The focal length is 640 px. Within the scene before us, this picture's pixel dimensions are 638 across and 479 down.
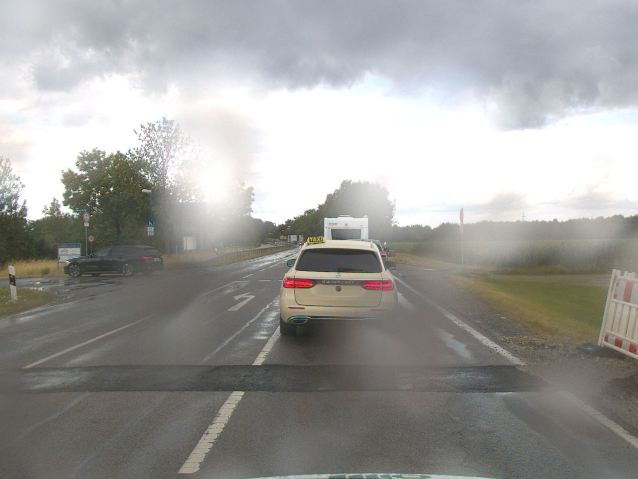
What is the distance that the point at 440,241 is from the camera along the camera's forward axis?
74.4 meters

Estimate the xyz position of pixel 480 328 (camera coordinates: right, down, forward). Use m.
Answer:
(2.85, 1.49, 11.26)

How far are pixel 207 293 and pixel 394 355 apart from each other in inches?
436

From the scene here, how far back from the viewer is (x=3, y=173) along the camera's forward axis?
2439 inches

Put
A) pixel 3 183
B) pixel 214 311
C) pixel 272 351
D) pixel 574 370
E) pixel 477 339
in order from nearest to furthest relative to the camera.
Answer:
1. pixel 574 370
2. pixel 272 351
3. pixel 477 339
4. pixel 214 311
5. pixel 3 183

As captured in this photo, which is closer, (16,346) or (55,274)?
(16,346)

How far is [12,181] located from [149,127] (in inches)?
597

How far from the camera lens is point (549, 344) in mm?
9287

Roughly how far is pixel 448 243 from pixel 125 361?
62939 millimetres

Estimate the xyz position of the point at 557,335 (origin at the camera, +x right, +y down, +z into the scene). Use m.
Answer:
(3.88, 1.49, 10.33)

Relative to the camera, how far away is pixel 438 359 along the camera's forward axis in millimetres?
8288

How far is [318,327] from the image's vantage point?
30.2 ft

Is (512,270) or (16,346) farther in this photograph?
(512,270)

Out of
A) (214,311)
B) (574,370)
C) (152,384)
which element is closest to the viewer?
(152,384)

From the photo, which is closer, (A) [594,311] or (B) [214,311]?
(B) [214,311]

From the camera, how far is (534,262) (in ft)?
125

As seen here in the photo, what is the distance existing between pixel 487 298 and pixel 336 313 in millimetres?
9819

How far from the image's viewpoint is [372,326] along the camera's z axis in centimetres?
909

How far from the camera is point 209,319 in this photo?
12.5m

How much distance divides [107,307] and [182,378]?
30.5 ft

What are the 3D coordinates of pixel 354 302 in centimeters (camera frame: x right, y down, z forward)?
(50, 85, 911)

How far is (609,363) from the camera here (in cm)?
769

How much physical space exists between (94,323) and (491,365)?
7927 mm
